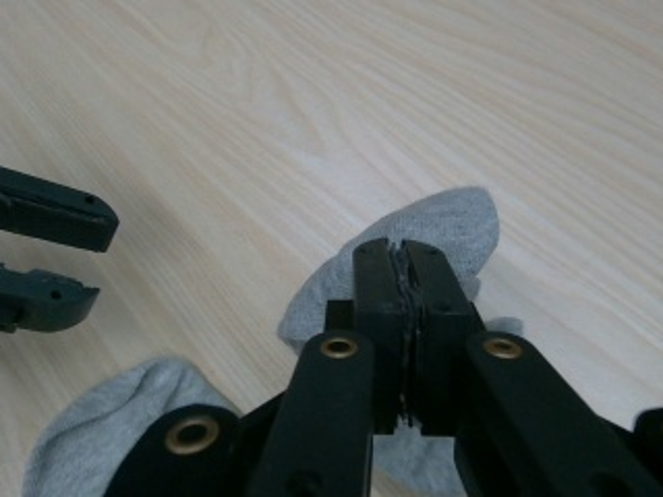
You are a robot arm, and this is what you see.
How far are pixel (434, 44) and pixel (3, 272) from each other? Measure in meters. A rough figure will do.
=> 0.24 m
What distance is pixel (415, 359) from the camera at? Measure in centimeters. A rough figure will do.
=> 8 cm
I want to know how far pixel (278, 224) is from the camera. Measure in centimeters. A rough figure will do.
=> 21 cm
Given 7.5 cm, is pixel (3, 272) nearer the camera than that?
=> no
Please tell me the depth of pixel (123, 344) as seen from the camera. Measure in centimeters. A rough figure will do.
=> 19 cm
